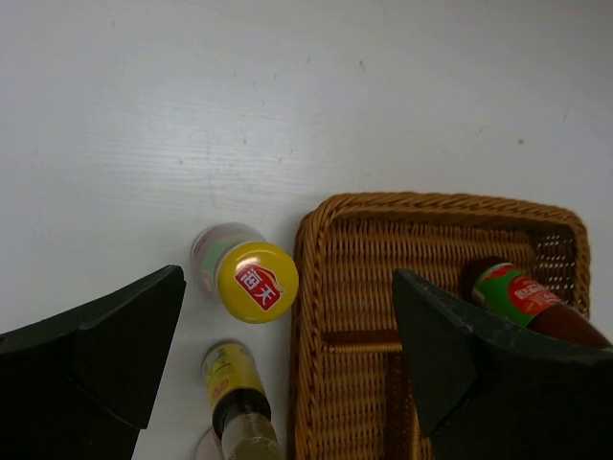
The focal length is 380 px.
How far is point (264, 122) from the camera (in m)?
0.340
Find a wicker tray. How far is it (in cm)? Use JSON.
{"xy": [351, 409], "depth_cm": 35.7}
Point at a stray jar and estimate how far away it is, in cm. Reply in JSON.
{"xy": [245, 270], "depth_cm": 14.7}
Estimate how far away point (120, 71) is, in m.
0.307
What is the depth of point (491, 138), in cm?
40.9
